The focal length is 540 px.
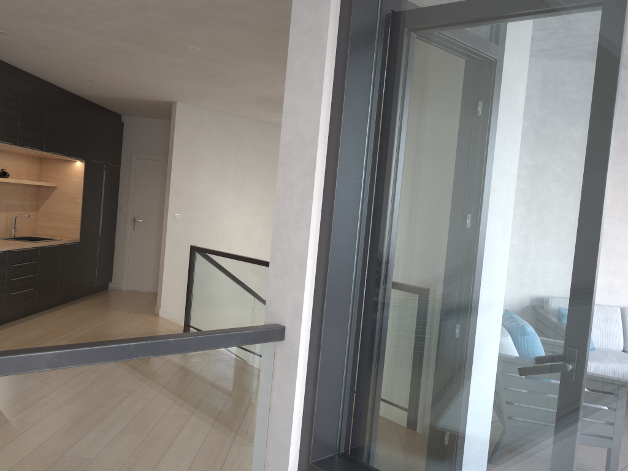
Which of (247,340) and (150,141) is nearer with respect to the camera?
(247,340)

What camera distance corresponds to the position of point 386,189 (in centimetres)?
181

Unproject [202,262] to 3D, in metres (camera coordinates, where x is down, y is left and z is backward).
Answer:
(0.30, 1.20, -5.88)

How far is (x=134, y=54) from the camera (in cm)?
467

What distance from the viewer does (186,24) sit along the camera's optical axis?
372cm

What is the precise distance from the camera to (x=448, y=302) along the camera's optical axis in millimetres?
1619

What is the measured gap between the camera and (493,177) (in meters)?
1.53

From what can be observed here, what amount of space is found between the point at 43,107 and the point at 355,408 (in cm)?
564

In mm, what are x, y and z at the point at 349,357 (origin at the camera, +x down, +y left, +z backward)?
(425, -123, -1899)

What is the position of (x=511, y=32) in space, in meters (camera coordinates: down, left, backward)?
(-0.56, -0.55, -1.50)

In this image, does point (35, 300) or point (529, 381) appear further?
point (35, 300)

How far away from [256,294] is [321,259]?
3.42 metres

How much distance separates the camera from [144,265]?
334 inches

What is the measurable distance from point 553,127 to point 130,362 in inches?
51.7

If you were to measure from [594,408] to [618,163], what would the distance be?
0.59 m

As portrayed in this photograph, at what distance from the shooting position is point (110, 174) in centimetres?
807

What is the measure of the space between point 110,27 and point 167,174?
302 cm

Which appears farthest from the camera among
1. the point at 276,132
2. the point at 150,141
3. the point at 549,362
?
the point at 150,141

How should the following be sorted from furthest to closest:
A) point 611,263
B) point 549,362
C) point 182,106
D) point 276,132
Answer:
1. point 276,132
2. point 182,106
3. point 549,362
4. point 611,263

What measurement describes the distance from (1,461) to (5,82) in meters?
5.07

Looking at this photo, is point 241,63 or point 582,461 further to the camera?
point 241,63

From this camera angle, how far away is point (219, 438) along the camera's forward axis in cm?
178

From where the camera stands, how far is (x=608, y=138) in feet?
4.31
